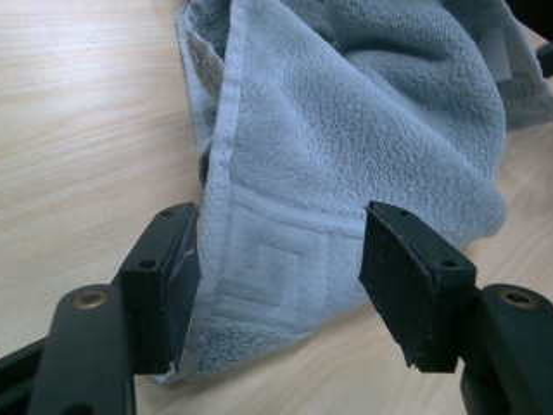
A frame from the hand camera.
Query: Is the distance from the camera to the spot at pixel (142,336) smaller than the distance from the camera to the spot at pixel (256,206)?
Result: Yes
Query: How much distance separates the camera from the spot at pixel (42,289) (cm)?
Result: Approx. 12.5 cm
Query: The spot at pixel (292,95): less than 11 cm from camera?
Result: No
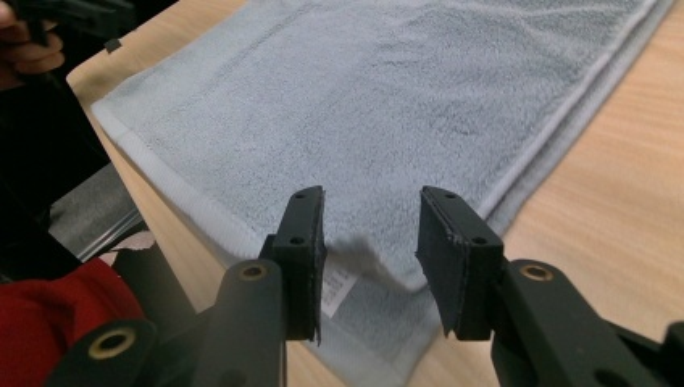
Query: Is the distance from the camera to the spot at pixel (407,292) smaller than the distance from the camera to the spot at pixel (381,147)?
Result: Yes
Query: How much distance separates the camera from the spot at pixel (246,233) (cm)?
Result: Approx. 19.1 cm
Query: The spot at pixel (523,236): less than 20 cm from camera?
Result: Yes
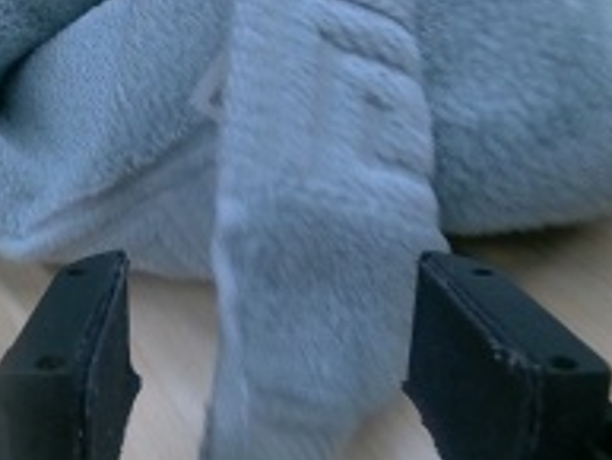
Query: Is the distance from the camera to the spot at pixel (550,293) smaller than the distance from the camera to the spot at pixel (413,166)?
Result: No
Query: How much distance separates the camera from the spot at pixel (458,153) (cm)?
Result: Approx. 15.5 cm
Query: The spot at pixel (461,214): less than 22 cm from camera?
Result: Yes
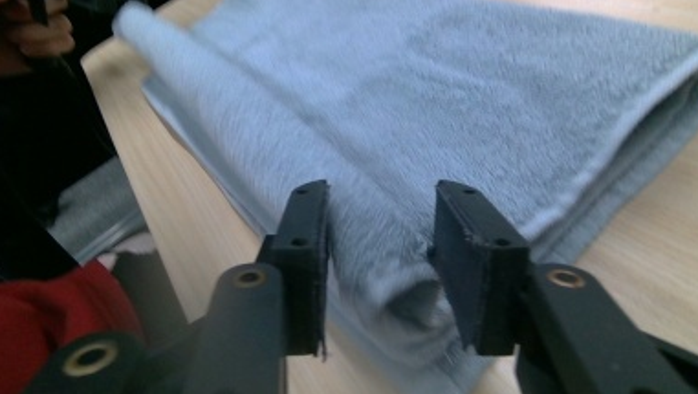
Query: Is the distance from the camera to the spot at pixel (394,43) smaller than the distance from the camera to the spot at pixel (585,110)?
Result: No
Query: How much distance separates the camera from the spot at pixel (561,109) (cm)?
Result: Approx. 15.8 cm
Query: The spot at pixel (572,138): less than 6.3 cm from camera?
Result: No
